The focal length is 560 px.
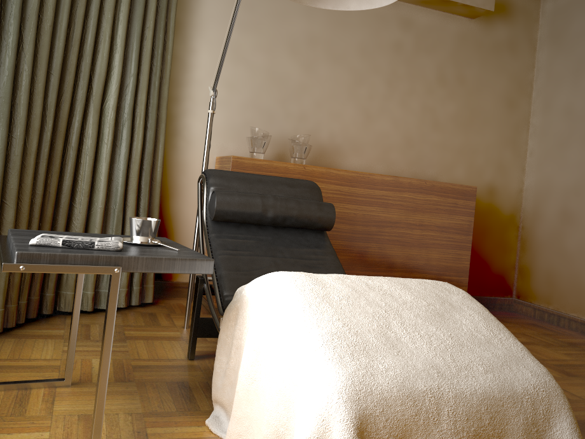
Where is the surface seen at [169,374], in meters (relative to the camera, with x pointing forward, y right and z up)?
(2.17, -0.46, -0.58)

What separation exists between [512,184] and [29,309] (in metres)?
3.47

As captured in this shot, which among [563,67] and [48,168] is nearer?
[48,168]

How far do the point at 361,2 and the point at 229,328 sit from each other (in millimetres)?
1213

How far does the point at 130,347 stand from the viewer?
2452 millimetres

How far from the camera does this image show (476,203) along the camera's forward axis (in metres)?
4.26

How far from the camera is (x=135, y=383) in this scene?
6.71 ft

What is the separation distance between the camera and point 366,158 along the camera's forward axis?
391cm

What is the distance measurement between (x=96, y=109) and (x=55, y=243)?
1.46 meters

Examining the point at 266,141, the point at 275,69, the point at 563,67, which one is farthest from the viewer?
the point at 563,67

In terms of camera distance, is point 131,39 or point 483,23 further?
point 483,23

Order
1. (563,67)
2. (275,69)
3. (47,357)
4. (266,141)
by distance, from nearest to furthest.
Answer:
(47,357), (266,141), (275,69), (563,67)

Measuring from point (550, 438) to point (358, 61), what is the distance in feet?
9.85

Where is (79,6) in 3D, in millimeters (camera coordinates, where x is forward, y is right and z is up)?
(2567, -1005, 1005)

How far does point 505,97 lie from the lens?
428 cm

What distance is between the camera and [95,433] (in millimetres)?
1484

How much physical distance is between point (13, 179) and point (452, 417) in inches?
77.5

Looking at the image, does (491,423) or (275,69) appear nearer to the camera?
(491,423)

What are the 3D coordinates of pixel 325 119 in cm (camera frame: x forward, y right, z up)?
(378, 22, 68)

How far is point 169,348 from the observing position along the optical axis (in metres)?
2.50

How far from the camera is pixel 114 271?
1.46 m

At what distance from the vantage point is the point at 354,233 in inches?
135

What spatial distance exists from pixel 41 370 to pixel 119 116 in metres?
1.38
